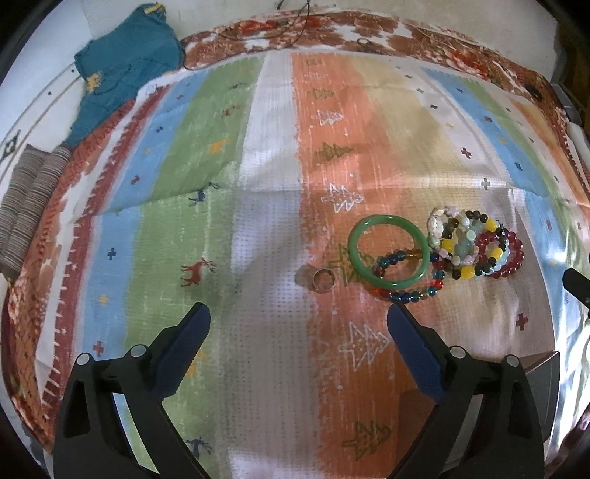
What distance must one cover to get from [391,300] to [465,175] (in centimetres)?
18.8

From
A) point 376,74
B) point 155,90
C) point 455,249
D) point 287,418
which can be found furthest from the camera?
point 155,90

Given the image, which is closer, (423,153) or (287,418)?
(287,418)

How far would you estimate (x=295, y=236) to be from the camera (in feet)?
0.652

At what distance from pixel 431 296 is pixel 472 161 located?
0.204 m

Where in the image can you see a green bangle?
(389, 251)

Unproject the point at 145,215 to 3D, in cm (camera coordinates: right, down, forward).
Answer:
(-17.8, -3.2, 21.9)

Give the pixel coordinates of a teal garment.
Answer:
(122, 70)

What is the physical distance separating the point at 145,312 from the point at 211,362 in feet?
0.280

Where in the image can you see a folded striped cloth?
(26,199)

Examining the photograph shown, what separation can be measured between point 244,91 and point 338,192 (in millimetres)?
255

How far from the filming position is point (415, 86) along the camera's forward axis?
310mm

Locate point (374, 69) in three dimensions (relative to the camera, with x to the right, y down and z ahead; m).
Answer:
(0.150, -0.346, 0.336)

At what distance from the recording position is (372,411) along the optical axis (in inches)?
5.20

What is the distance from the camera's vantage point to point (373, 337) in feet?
0.522

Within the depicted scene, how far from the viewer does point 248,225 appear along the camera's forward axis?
203mm

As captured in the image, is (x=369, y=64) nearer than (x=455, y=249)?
No

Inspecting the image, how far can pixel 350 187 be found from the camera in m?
0.220

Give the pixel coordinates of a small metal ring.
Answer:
[323, 280]

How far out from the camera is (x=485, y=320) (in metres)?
0.153

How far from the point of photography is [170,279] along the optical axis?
18.6 centimetres
